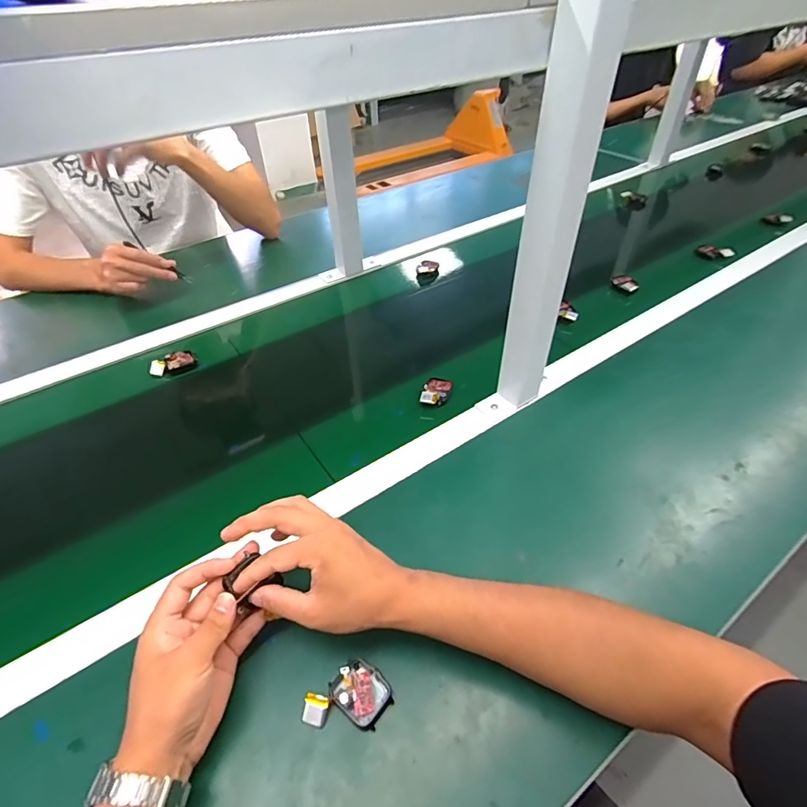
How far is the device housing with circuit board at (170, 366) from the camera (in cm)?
69.6
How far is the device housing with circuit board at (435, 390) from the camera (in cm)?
63.2
